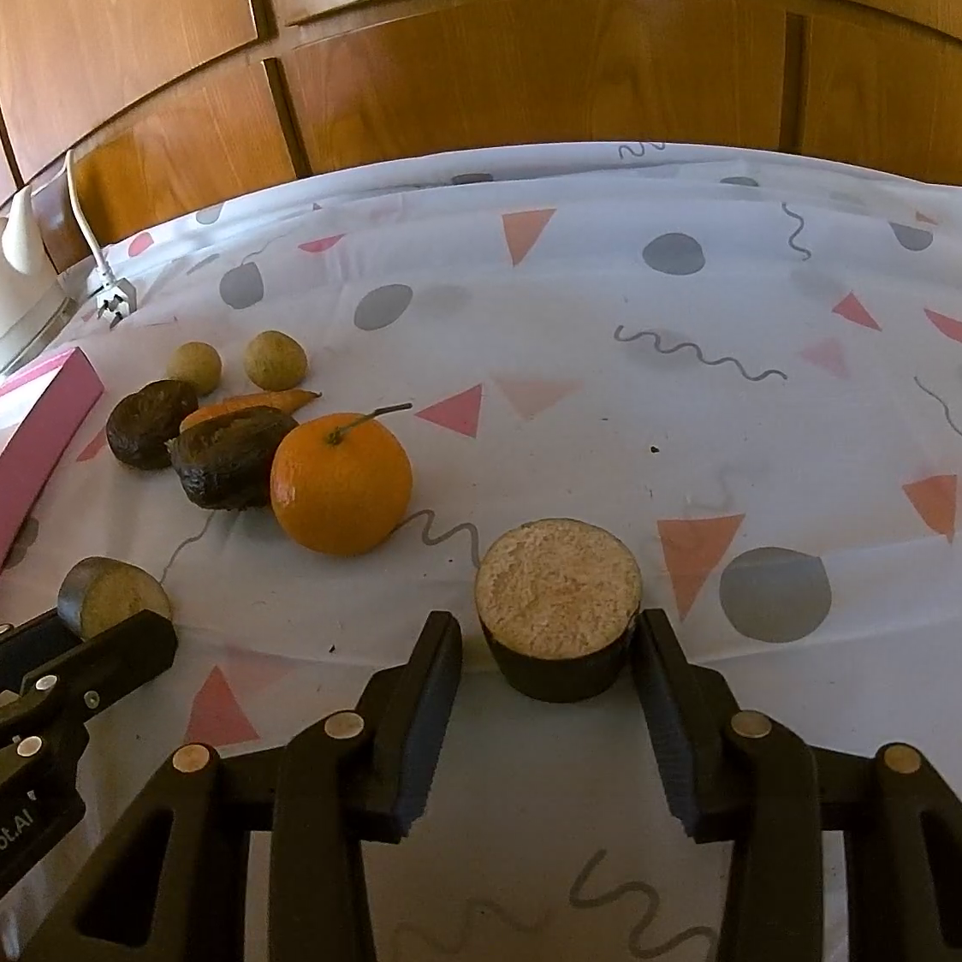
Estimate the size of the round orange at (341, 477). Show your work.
Actual span ≈ 3.8 cm
Edge pixels: (341, 413), (341, 555)
Apparent span = 555 - 413 = 142 px
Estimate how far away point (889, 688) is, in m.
0.102
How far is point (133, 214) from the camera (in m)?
0.347
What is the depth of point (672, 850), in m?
0.087
